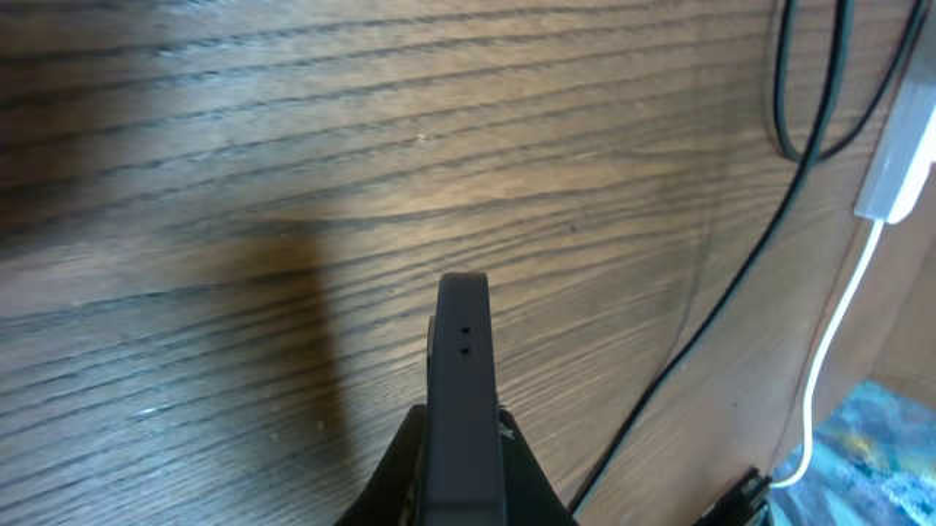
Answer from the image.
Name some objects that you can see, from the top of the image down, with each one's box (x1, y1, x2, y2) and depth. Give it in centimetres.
white power strip: [771, 15, 936, 488]; 34.4 cm
white cable: [771, 219, 883, 488]; 44.3 cm

